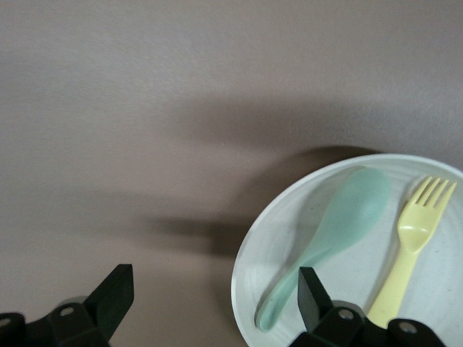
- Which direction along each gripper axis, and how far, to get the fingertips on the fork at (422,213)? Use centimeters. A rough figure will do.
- 15 cm to the right, then 3 cm up, then 4 cm forward.
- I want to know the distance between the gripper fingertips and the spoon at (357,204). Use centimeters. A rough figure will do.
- Roughly 10 cm.
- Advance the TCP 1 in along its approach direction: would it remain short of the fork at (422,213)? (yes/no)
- Yes.
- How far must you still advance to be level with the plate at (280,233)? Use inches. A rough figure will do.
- Roughly 2 in.
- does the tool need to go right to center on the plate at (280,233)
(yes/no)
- Yes.
